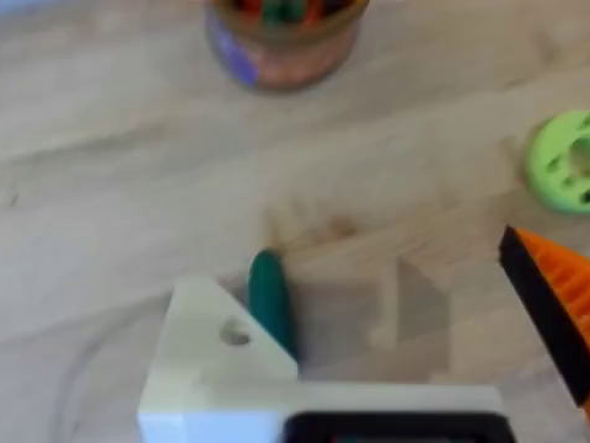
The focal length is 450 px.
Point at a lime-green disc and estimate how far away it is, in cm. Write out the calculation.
Location: (583, 159)
Endpoints: (582, 111), (582, 212)
Size in the image = 212 - 111 = 101 px
True size: about 9.0 cm
Distance = focal length * true size / size in the image = 450 * 9.0 / 101 = 40.1 cm
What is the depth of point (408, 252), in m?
0.385
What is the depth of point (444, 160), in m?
0.402
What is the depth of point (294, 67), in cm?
35.2
